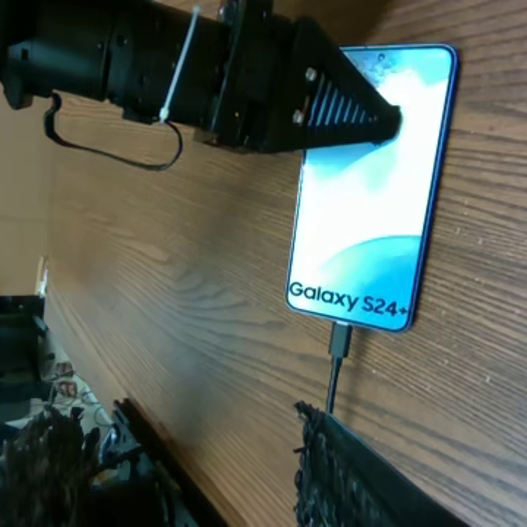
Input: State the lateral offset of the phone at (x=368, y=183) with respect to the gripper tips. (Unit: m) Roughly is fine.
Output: 0.10 m right, approximately.
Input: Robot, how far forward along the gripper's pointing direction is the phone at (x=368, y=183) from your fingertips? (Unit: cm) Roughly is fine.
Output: Around 21 cm to go.
